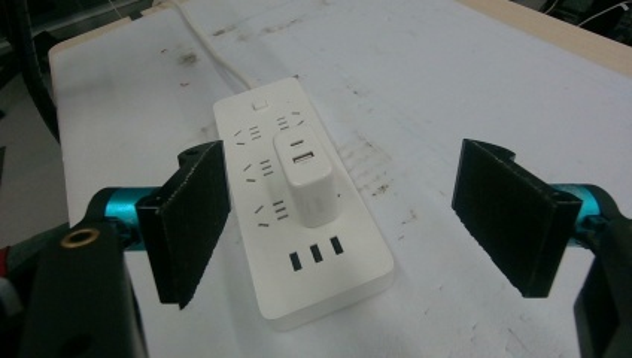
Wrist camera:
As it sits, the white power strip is 3.1 in tall.
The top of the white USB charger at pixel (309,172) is 3.1 in above the table.
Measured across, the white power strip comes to 3.3 in.
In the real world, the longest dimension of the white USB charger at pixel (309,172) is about 2.6 in.
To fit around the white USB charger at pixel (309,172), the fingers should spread 1.1 in.
